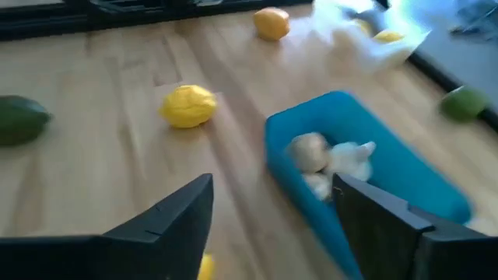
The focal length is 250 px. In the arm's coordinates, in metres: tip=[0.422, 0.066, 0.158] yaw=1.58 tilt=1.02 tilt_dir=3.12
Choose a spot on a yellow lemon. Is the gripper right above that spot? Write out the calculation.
Yellow lemon: at (189, 104)
Going straight down, the gripper lands at: (254, 266)
Error right in the picture ≈ -0.082 m
Error up in the picture ≈ 0.170 m
Picture right, in the arm's axes = (cos(yaw), sin(yaw)) = (cos(1.58), sin(1.58)) = (-0.009, 1.000)
Picture up, in the arm's axes = (-sin(yaw), cos(yaw)) = (-1.000, -0.009)
Move = error right · picture right + error up · picture up = -0.082 · (-0.009, 1.000) + 0.170 · (-1.000, -0.009) = (-0.169, -0.084) m
New position = tip + move = (0.422, 0.066) + (-0.169, -0.084) = (0.253, -0.018) m
Distance to move = √((-0.169)² + (-0.084)²) = 0.189 m
Lined up (within 0.02 m)? 0.189 ≥ 0.02, so no
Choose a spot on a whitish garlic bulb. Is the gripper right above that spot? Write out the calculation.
Whitish garlic bulb: at (306, 148)
Going straight down, the gripper lands at: (254, 266)
Error right in the picture ≈ 0.052 m
Error up in the picture ≈ 0.107 m
Picture right, in the arm's axes = (cos(yaw), sin(yaw)) = (cos(1.58), sin(1.58)) = (-0.009, 1.000)
Picture up, in the arm's axes = (-sin(yaw), cos(yaw)) = (-1.000, -0.009)
Move = error right · picture right + error up · picture up = 0.052 · (-0.009, 1.000) + 0.107 · (-1.000, -0.009) = (-0.107, 0.051) m
New position = tip + move = (0.422, 0.066) + (-0.107, 0.051) = (0.315, 0.117) m
Distance to move = √((-0.107)² + 0.051²) = 0.119 m
Lined up (within 0.02 m)? 0.119 ≥ 0.02, so no
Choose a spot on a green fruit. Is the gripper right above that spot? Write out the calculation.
Green fruit: at (25, 117)
Going straight down, the gripper lands at: (254, 266)
Error right in the picture ≈ -0.260 m
Error up in the picture ≈ 0.138 m
Picture right, in the arm's axes = (cos(yaw), sin(yaw)) = (cos(1.58), sin(1.58)) = (-0.009, 1.000)
Picture up, in the arm's axes = (-sin(yaw), cos(yaw)) = (-1.000, -0.009)
Move = error right · picture right + error up · picture up = -0.260 · (-0.009, 1.000) + 0.138 · (-1.000, -0.009) = (-0.136, -0.261) m
New position = tip + move = (0.422, 0.066) + (-0.136, -0.261) = (0.286, -0.195) m
Distance to move = √((-0.136)² + (-0.261)²) = 0.294 m
Lined up (within 0.02 m)? 0.294 ≥ 0.02, so no
